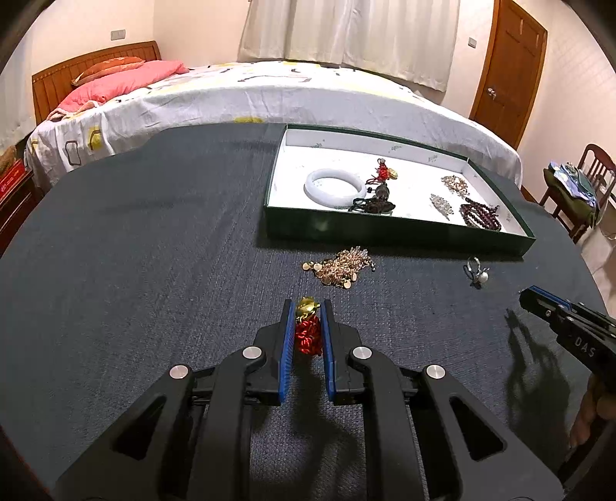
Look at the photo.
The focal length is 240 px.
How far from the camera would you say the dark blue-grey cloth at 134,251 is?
17.5 centimetres

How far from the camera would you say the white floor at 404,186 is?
28.9 centimetres

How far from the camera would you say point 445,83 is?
137.7 centimetres

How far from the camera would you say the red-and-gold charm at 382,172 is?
29.0 centimetres

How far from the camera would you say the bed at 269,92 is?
46.6 centimetres

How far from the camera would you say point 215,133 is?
38.1 centimetres

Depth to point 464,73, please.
129.1 centimetres

